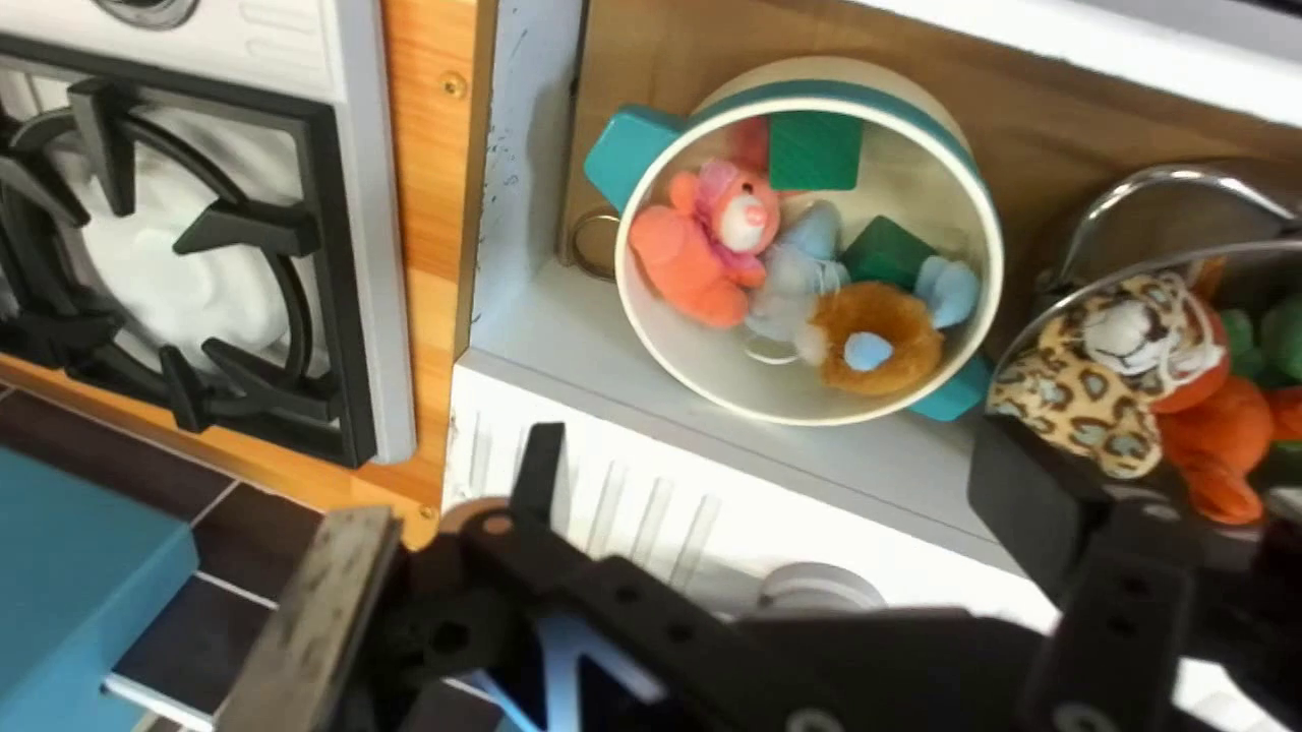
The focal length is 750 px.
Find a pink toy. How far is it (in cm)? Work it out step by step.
Position in the image: (698, 237)
Edge pixels: (672, 303), (740, 167)
Size in pixels = √((740 - 672)² + (303 - 167)²) = 152 px
Actual size ≈ 5.2 cm
Distance = focal length · actual size / size in pixels = 750 · 5.2 / 152 = 25.7 cm
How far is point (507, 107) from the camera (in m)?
0.237
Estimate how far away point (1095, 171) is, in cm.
25.2
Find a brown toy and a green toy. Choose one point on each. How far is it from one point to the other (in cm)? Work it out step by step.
Brown toy: at (870, 339), depth ≈ 24.0 cm
Green toy: at (816, 138), depth ≈ 24.5 cm
Offset across the image ≈ 6.8 cm
Depth offset = 24.5 - 24.0 = 0.5 cm
Straight-line distance = √(offset across the image² + depth offset²) = √(6.8² + 0.5²) = 6.8 cm
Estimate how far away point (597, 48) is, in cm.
27.8
